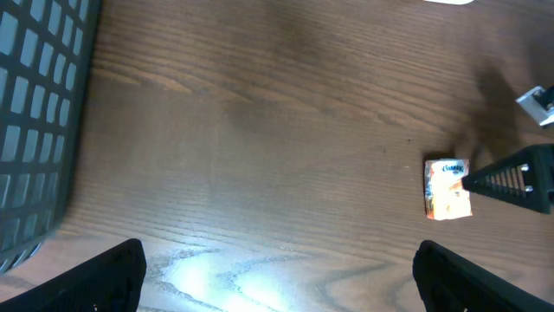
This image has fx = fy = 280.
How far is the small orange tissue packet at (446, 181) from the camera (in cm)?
35.0
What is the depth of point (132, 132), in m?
0.33
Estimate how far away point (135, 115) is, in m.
0.33
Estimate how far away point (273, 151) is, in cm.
35.1
